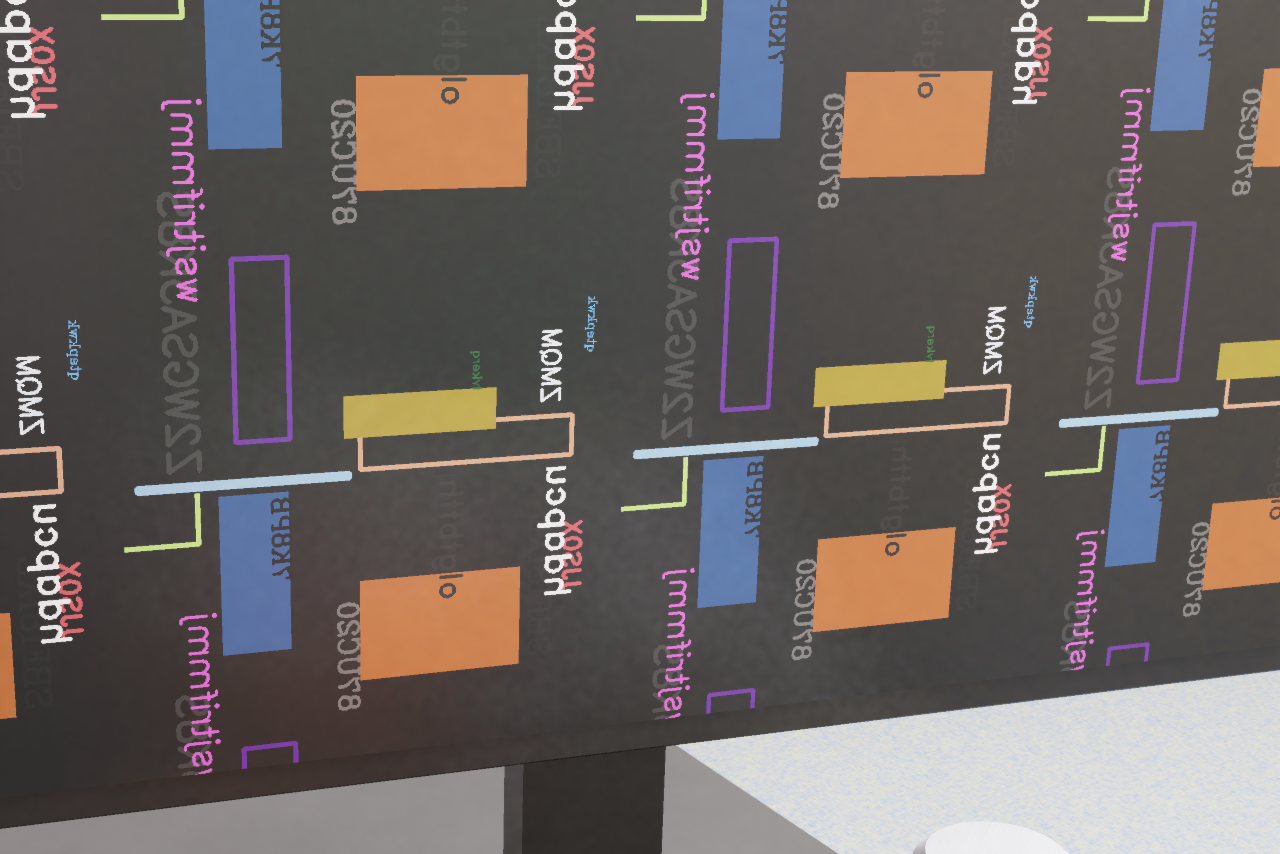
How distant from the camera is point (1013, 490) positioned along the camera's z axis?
29.64 inches

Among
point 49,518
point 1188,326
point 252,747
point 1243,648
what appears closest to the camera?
point 49,518

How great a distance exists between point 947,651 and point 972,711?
7.935 ft

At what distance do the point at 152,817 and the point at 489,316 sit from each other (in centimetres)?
37.3

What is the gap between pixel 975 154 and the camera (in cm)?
70.8

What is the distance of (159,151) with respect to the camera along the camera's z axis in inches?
24.19

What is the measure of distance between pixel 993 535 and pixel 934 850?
160mm

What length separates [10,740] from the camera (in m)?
0.651

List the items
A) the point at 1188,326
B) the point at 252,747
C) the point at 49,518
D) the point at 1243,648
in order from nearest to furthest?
the point at 49,518, the point at 252,747, the point at 1188,326, the point at 1243,648

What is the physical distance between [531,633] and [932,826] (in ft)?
7.053

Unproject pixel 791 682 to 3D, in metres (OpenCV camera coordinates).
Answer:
(0.056, 0.095, 0.744)

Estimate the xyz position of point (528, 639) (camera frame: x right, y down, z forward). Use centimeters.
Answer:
(-3.9, 7.4, 70.3)

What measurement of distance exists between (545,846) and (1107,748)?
7.898ft

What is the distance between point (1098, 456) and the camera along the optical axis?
29.97 inches

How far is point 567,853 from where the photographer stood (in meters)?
0.744

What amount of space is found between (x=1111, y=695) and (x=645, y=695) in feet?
8.547

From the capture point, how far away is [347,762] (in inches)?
27.31

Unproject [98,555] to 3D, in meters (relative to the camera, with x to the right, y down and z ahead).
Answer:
(-0.174, 0.041, 0.643)

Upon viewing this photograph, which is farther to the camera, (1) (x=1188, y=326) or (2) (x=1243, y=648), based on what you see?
(2) (x=1243, y=648)

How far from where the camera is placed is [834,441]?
721 mm

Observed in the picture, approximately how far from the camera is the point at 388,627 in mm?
684
